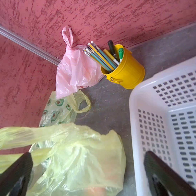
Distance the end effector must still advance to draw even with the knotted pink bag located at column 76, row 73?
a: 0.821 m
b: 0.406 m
b
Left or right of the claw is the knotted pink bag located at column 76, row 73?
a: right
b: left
b
